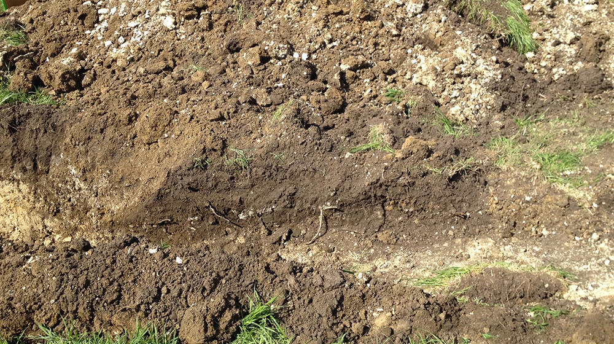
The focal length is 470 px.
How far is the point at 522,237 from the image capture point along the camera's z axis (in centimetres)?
328

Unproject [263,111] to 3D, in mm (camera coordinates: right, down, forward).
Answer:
(-338, -465, 3648)

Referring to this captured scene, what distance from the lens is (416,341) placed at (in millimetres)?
2754

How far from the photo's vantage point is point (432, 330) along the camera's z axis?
109 inches

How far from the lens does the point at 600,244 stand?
3.14 m

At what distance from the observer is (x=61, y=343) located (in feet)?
8.99

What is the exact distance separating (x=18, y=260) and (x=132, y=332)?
91cm

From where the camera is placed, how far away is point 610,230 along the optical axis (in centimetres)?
317

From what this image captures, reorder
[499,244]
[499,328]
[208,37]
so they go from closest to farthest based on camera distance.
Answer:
[499,328] < [499,244] < [208,37]

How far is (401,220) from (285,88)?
137 centimetres

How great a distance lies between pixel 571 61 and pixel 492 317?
236cm

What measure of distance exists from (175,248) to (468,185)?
6.95 ft

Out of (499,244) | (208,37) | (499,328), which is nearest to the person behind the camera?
(499,328)

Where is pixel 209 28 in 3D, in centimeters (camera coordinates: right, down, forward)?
(-83, -121, 401)

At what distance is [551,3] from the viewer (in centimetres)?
405

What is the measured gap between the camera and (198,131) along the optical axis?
11.5ft

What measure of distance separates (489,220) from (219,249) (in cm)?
191

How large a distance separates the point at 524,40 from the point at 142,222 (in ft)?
11.2

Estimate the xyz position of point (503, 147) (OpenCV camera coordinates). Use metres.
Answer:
(1.50, -0.19, 3.62)

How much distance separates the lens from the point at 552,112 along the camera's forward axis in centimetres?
384

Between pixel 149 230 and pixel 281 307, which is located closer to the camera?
pixel 281 307

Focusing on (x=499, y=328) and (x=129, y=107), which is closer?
(x=499, y=328)
